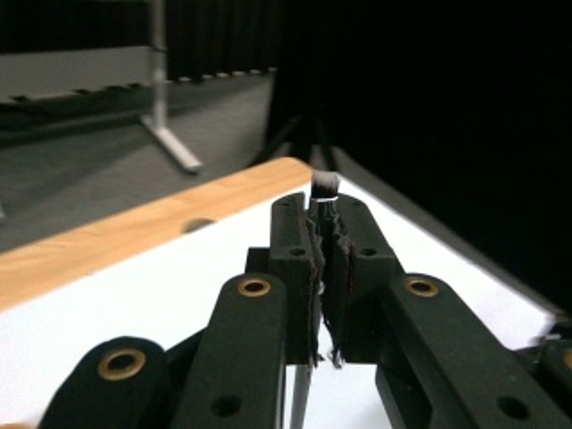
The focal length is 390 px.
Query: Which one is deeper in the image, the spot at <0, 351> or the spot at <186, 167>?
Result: spot at <186, 167>
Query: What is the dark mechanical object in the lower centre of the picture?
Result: A gripper
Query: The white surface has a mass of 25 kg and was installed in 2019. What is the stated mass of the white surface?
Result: 25 kg
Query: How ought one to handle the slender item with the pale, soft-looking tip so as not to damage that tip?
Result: Hold it below the tip
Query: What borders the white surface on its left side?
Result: A light wooden strip
